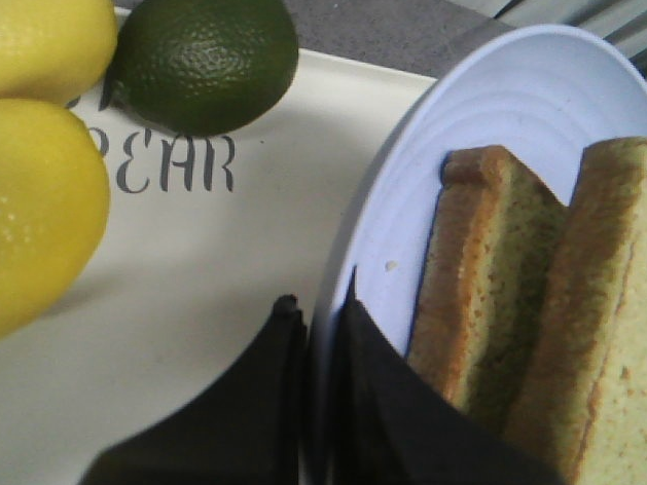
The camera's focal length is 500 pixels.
> The plate at pixel [508, 120] — depth?
The distance from the camera to the plate at pixel [508, 120] is 0.197 meters.
> Determine the distance from the tray at pixel [201, 283] to the surface at [284, 386].
The 3D distance between the tray at pixel [201, 283] and the surface at [284, 386] comes to 0.153 meters.
> Say how much deeper the tray at pixel [201, 283] sits than the surface at [21, 153].
From the viewpoint, the tray at pixel [201, 283] is farther than the surface at [21, 153] by approximately 0.081 meters.
> Measure the straight-line distance from the surface at [582, 246] to the surface at [21, 153].
The estimated distance from the surface at [21, 153] to the surface at [582, 246] is 0.170 meters.
